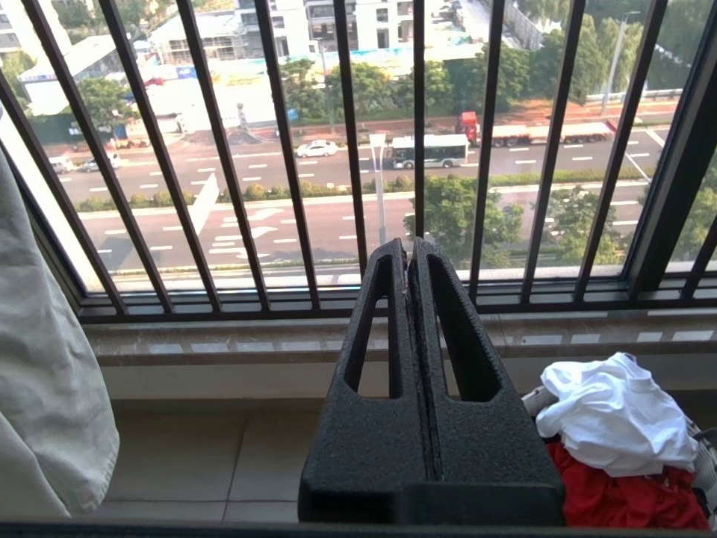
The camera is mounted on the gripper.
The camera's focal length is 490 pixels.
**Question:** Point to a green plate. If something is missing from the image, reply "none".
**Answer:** none

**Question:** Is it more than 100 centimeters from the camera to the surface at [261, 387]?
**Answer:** yes

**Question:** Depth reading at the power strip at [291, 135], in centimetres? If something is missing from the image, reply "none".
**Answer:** none

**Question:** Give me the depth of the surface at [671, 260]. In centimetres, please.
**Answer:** about 113.5 centimeters

